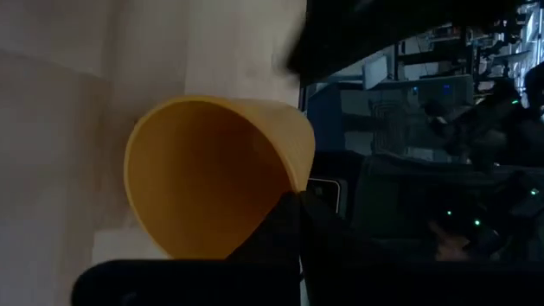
**Camera-to-point x=217, y=25 range? Tell me briefly.**
Close to 20.4 centimeters.

**between point x=229, y=16 and point x=272, y=88 which is further from camera
Answer in a sentence.**
Point x=272, y=88 is the farther one.

**depth from camera for point x=356, y=91
Answer in a sentence.**
Its depth is about 143.8 centimeters.

**What depth would a depth sensor at the camera report for point x=80, y=31? Tell me briefly.**
13.3 centimeters from the camera.

**Looking at this photo, what's the depth of point x=64, y=126? Tell me briefly.**
Depth: 12.9 centimeters.

